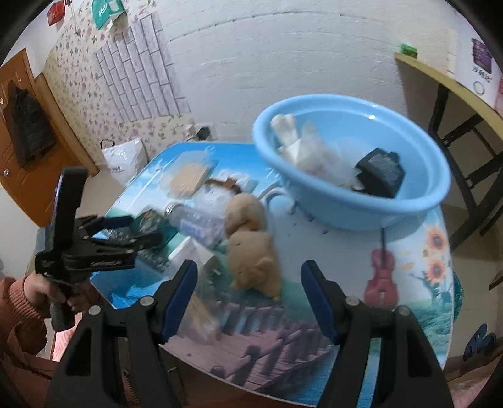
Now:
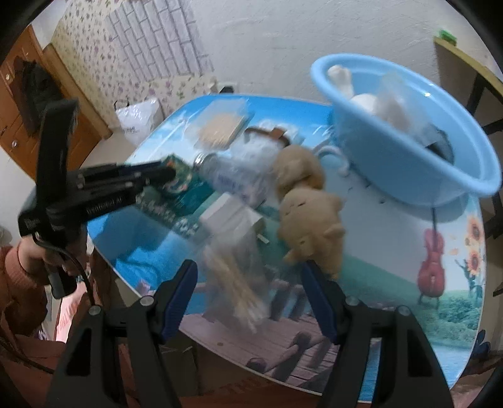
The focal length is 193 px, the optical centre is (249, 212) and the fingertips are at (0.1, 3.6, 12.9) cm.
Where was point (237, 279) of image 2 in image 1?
[195, 303]
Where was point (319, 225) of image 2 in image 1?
[252, 259]
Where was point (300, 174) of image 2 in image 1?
[240, 219]
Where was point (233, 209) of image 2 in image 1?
[189, 250]
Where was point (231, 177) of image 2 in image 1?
[192, 223]
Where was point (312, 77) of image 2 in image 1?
[253, 133]
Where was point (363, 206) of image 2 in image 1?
[306, 238]
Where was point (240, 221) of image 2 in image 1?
[194, 258]
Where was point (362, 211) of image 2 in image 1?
[305, 242]
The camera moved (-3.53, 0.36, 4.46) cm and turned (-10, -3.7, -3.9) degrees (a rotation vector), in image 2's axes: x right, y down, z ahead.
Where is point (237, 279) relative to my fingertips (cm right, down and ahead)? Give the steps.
In image 1: (195, 303)
Lens distortion: too large to triangulate
Estimated depth ≈ 12.6 cm
Right of the camera ≈ -0.9 cm
Down from the camera ≈ 4.6 cm
From the fingertips = (right, down, depth) − fingertips = (-0.9, 4.6, 12.6) − (0.1, 3.6, 12.9) = (-1.0, 1.0, -0.3) cm
If I closed now, would that point be between the fingertips? yes
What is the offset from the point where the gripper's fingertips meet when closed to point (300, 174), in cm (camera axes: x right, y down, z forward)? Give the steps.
In image 1: (240, 219)
Lens distortion: small
Corrected for the turn = (240, 219) rotated by (10, 3.7, 3.9) degrees = (253, 185)
Shift in x = 253 − 300 = -47 px
Pixels from centre = 253 − 249 = 4 px
Depth = (focal length × move right − pixels from centre × move ahead) / shift = (193 × (-3.53) − 4 × 4.46) / (-47) = (-681.29 − 17.84) / (-47) = -699.13 / (-47) = 14.9 cm
Right of the camera ≈ 4.1 cm
Down from the camera ≈ -3.0 cm
From the fingertips = (right, down, depth) − fingertips = (4.1, -3.0, 14.9) − (0.1, 3.6, 12.9) = (4.0, -6.6, 2.0) cm
If I closed now, would that point be between the fingertips? no
